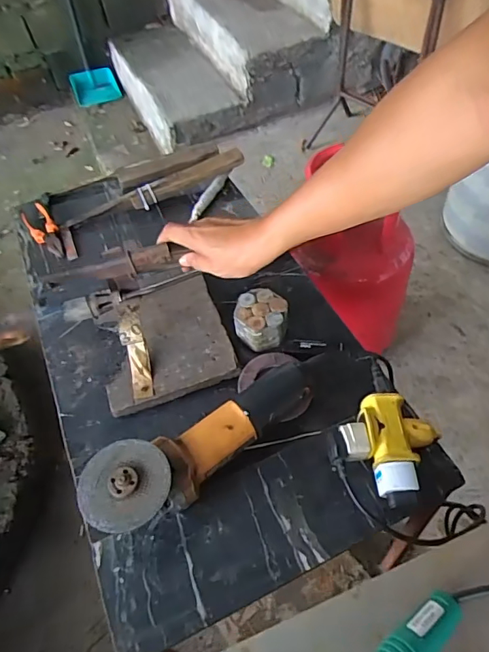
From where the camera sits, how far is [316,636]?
1.031ft

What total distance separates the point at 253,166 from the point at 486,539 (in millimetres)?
1813

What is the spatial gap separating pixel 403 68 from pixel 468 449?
1808 mm

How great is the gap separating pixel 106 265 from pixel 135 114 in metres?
2.17

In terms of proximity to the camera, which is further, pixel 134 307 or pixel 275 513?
pixel 134 307

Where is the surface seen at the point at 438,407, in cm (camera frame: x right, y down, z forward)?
(50.1, 21.0, 121.4)

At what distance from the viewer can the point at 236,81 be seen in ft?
6.74

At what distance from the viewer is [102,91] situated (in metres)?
2.57

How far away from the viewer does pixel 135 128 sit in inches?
93.95

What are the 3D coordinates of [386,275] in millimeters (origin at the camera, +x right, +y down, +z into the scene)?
(302, -108, 1006)

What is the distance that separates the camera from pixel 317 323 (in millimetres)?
706

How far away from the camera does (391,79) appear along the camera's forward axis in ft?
7.05

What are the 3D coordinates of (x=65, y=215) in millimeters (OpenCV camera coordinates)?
(-334, -206, 878)

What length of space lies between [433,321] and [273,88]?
125.3 cm

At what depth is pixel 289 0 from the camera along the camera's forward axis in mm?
2152

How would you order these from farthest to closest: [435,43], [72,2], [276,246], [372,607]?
[72,2], [435,43], [276,246], [372,607]

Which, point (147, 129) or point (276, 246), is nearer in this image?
point (276, 246)

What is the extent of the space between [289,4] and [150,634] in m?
2.50

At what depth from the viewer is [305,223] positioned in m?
0.49

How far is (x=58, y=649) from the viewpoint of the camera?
971 millimetres

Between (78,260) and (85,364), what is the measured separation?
0.709 ft

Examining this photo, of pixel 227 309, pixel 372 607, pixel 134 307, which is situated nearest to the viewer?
pixel 372 607
